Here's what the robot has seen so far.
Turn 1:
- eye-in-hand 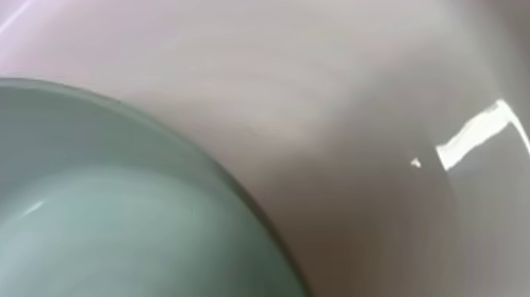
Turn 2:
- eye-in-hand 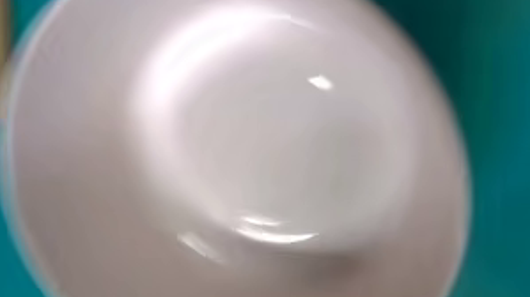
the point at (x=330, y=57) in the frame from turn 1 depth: 0.142 m
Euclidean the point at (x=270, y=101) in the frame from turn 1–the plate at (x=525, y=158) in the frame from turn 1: 0.063 m
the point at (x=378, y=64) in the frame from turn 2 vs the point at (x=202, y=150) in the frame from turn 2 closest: the point at (x=378, y=64) in the frame from turn 2
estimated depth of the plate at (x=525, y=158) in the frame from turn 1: 0.127 m
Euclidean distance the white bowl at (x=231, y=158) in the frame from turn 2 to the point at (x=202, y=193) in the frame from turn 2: 0.017 m
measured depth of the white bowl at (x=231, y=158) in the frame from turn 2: 0.185 m
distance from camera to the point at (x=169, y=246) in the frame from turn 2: 0.192 m
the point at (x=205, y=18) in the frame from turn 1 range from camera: 0.149 m
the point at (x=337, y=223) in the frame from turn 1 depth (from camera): 0.136 m
